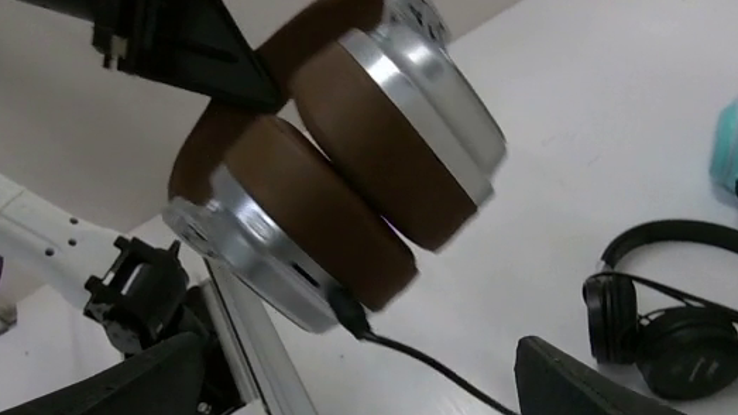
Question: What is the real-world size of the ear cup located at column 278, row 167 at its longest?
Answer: 7.8 cm

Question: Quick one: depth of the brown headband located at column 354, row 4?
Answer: 28.2 cm

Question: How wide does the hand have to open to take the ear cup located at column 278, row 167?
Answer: 2.5 cm

